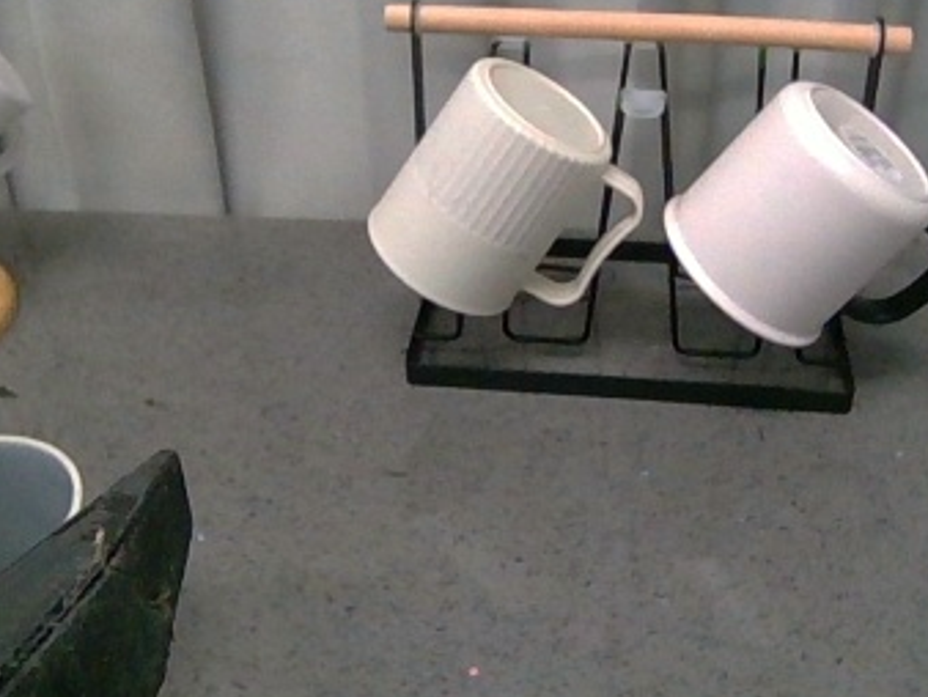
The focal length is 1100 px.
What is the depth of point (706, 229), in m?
0.490
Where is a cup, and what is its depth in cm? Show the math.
Pixel: (509, 160)
Endpoints: (441, 306), (583, 104)
Size in the image = sqrt((583 - 441)**2 + (306 - 104)**2) = 247 px
Real size ~ 11.6 cm
Distance from the camera = focal length * real size / size in the image = 1100 * 11.6 / 247 = 51.7 cm
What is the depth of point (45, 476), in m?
0.378
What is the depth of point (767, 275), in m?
0.476
